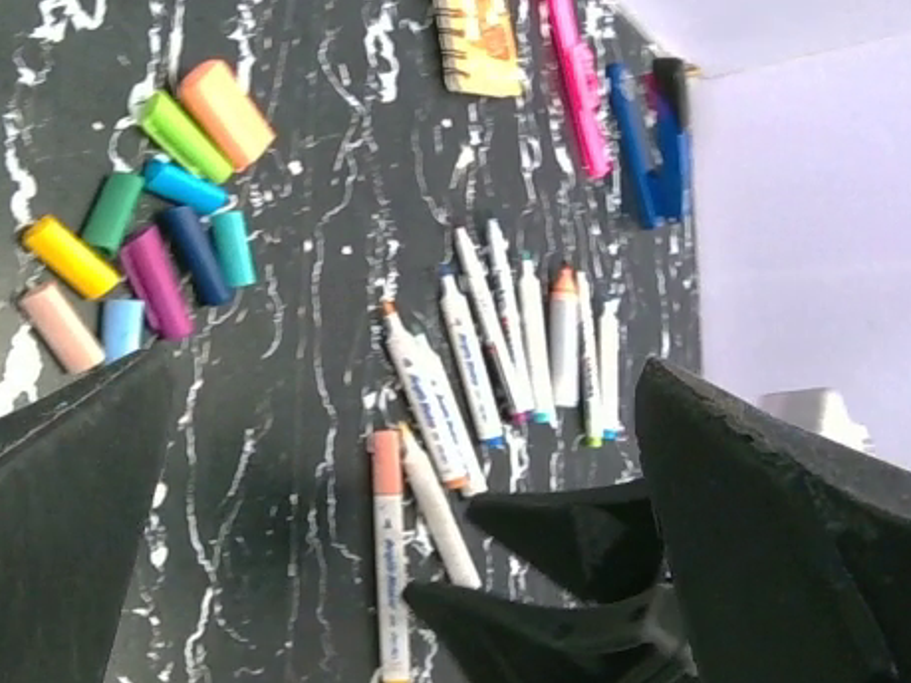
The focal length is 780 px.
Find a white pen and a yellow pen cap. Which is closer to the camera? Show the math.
White pen: pixel (483, 404), depth ≈ 44.5 cm
Yellow pen cap: pixel (46, 239), depth ≈ 24.9 cm
Compare the depths: 24.9 < 44.5
Closer: yellow pen cap
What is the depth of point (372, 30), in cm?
41.2
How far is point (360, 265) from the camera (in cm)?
38.5
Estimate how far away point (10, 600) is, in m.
0.09
